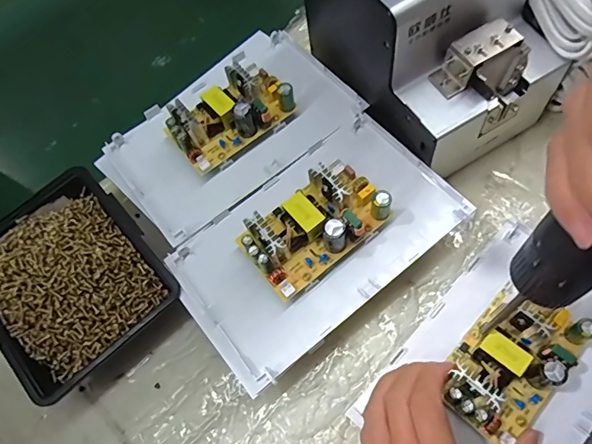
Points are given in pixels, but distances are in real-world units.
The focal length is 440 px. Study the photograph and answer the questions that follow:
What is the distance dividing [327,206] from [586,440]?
224 mm

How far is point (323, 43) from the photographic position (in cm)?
39.9

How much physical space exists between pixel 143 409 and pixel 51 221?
157mm

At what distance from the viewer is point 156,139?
37.3cm

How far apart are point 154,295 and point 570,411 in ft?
0.966

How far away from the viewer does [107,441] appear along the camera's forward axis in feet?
1.048

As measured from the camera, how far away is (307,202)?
0.301 metres

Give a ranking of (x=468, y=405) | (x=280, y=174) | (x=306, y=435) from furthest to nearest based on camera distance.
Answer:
(x=280, y=174) → (x=306, y=435) → (x=468, y=405)

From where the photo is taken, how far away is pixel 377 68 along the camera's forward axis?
346mm

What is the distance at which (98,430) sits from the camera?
0.323 meters

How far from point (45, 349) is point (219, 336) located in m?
0.126

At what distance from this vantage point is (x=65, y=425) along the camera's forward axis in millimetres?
326

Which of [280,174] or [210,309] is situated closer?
[210,309]

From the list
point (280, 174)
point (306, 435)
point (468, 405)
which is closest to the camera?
point (468, 405)

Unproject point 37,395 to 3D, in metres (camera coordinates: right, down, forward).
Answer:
(-0.175, 0.117, 0.297)

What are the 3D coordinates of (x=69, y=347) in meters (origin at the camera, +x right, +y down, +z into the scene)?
(-0.159, 0.088, 0.308)

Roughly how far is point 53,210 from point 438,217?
11.59 inches

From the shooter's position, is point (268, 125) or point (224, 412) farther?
point (268, 125)

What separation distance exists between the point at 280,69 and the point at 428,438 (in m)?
0.317

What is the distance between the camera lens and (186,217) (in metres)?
0.339

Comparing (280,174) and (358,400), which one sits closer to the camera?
(358,400)

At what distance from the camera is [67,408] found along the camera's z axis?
330mm

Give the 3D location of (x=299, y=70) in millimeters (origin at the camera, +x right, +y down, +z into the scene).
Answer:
(3, -137, 399)
